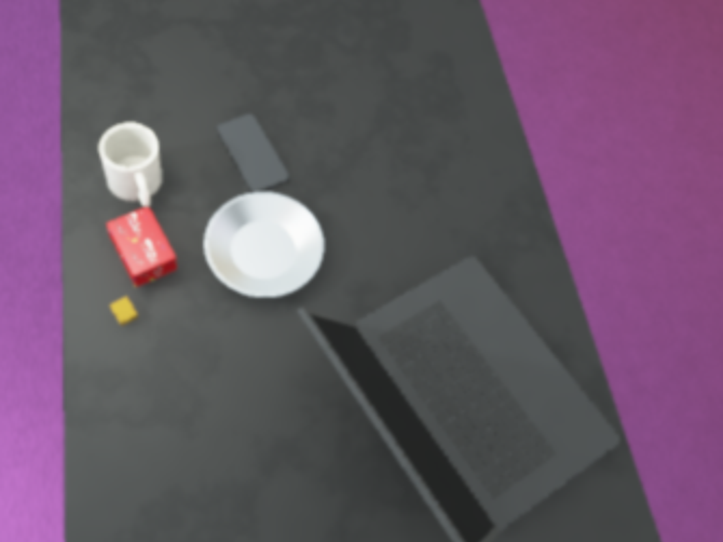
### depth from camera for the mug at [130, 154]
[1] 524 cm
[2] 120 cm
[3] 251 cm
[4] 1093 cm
[2] 120 cm

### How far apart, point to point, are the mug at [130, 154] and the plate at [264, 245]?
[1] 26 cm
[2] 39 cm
[1] 26 cm

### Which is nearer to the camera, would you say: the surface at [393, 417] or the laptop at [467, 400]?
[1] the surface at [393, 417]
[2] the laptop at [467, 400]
[1] the surface at [393, 417]

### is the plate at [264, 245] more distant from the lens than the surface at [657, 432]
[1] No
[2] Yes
[1] No

